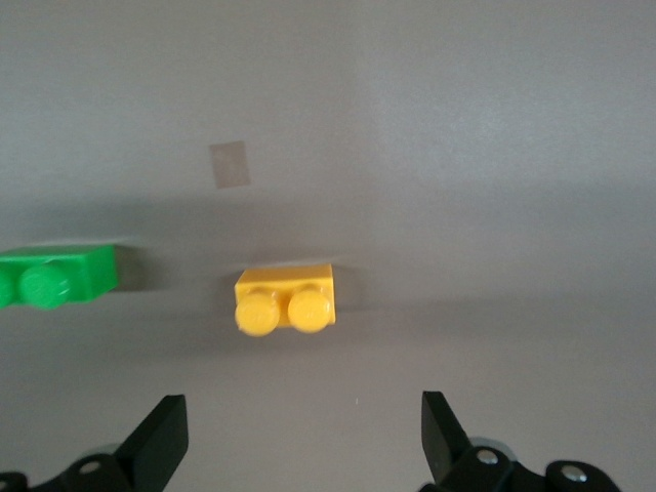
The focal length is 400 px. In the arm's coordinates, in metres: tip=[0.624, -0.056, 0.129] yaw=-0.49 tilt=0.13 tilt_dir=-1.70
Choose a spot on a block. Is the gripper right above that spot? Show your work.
Block: pixel (290, 296)
Spot straight below the gripper: (308, 327)
Error right in the picture ~ -0.010 m
Error up in the picture ~ 0.015 m
Picture right, in the arm's axes = (cos(yaw), sin(yaw)) = (cos(-0.49), sin(-0.49)) = (0.882, -0.471)
Picture up, in the arm's axes = (-sin(yaw), cos(yaw)) = (0.471, 0.882)
Move = error right * picture right + error up * picture up = -0.010 * (0.882, -0.471) + 0.015 * (0.471, 0.882) = (-0.002, 0.018) m
Target = tip + move = (0.624, -0.056) + (-0.002, 0.018) = (0.622, -0.038) m
Distance to move = sqrt((-0.002)**2 + 0.018**2) = 0.018 m
Lined up (within 0.02 m)? 0.018 < 0.02, so yes
